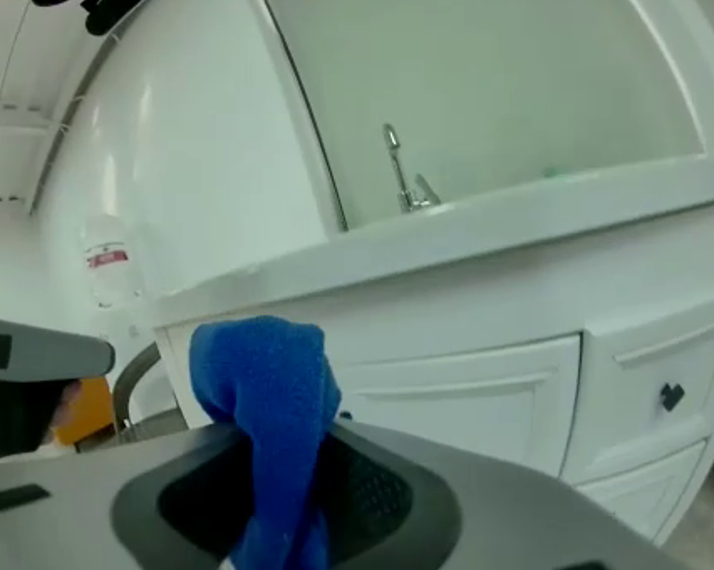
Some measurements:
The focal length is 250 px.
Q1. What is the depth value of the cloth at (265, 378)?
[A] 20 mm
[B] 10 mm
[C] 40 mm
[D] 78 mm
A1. D

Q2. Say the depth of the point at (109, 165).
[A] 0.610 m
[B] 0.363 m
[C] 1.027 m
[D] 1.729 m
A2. C

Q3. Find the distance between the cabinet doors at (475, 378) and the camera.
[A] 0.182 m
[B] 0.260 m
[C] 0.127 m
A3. B

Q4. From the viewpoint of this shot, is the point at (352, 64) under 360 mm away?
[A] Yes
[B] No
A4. B

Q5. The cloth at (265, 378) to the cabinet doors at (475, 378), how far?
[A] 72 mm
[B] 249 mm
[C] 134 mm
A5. B

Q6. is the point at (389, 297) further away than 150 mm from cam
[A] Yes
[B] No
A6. A

